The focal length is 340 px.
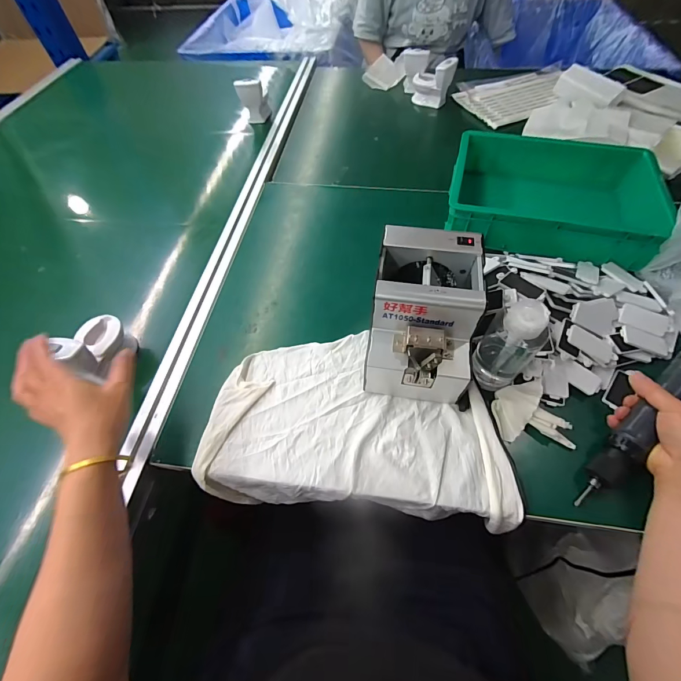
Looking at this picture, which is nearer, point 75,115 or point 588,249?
point 588,249

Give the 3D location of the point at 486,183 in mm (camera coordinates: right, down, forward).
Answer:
(301, -323, 697)

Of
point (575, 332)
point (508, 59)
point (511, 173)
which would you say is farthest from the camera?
point (508, 59)

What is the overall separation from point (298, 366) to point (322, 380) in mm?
43

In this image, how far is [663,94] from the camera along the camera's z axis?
0.780m

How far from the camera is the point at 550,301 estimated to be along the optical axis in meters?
0.488

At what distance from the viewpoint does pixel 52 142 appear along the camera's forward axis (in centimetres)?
111.2

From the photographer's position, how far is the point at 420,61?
861mm

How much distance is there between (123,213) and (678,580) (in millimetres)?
2032

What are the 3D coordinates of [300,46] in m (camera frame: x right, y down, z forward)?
(-0.129, -0.940, 1.081)

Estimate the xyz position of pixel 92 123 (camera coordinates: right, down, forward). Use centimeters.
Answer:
(-94.2, -82.7, 128.8)

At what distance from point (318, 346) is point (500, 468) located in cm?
28.9

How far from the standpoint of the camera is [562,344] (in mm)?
466

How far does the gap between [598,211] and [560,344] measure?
0.387 m

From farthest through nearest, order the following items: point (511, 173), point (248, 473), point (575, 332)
point (511, 173)
point (575, 332)
point (248, 473)

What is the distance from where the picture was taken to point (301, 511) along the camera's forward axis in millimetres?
617

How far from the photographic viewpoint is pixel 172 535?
911mm

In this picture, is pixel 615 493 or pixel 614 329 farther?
pixel 614 329

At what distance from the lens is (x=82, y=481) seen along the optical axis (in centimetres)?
33.2

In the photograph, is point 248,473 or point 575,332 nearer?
point 248,473

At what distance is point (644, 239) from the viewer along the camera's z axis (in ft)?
1.648

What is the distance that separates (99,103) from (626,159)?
1.687 m

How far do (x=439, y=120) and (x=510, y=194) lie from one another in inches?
13.60
